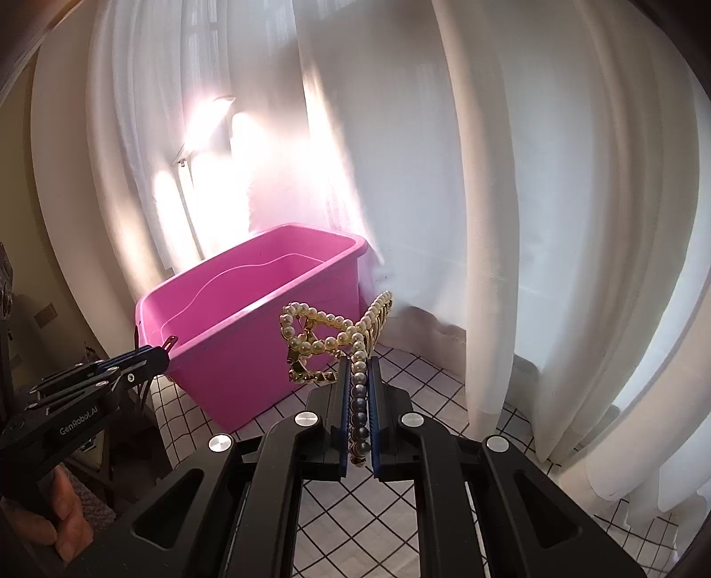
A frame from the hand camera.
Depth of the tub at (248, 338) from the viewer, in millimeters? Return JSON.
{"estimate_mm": 312}
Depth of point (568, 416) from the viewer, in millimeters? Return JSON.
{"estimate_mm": 199}
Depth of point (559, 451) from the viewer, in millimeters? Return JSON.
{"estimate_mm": 235}
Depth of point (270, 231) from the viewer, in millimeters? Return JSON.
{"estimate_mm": 526}
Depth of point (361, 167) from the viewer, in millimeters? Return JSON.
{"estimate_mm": 316}
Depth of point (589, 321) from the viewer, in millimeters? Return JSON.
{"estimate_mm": 163}
